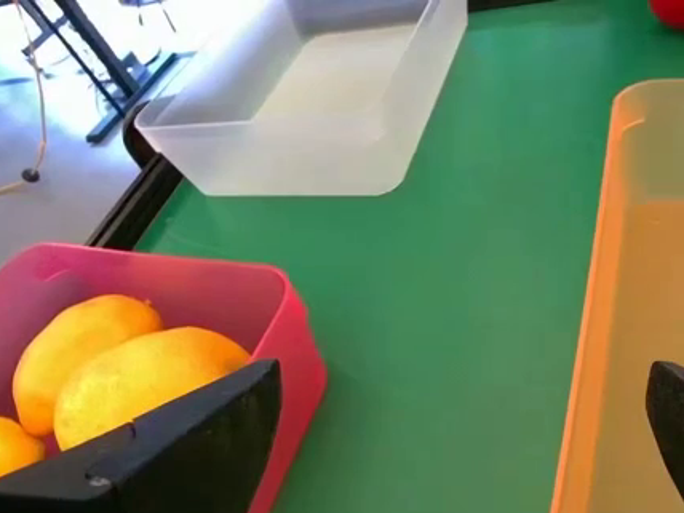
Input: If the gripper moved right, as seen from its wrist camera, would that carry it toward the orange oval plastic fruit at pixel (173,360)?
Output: no
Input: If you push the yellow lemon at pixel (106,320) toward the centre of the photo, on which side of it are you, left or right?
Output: left
